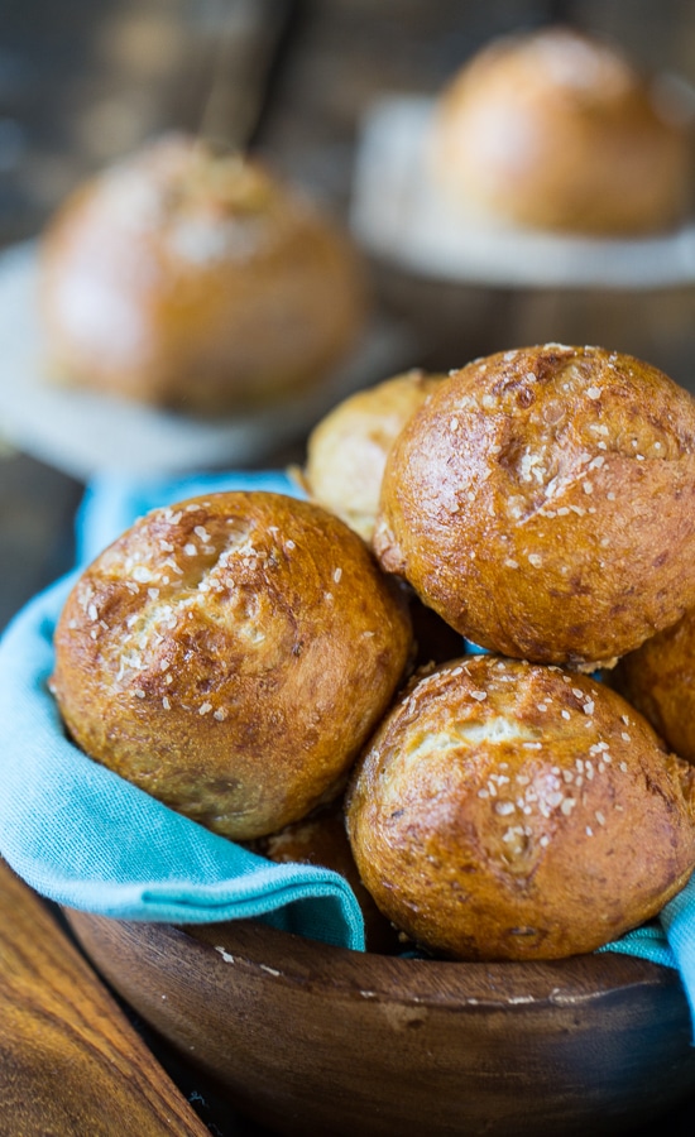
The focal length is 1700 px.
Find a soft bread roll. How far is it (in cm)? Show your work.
Location: (231, 658)
Opposite edges: (65, 719), (401, 595)
Size in the image = sqrt((401 - 65)**2 + (719 - 595)**2) = 358 px
Physical size ~ 7.9 cm
Depth = focal length * physical size / size in the image = 1700 * 7.9 / 358 = 37.5 cm
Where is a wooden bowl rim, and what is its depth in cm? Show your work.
Location: (374, 970)
Opposite edges: (76, 935), (682, 996)
Size in the image = sqrt((682 - 76)**2 + (996 - 935)**2) = 609 px
Physical size ~ 12.5 cm
Depth = focal length * physical size / size in the image = 1700 * 12.5 / 609 = 34.9 cm
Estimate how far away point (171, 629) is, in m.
0.368
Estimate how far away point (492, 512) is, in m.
0.360
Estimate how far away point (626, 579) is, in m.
0.358
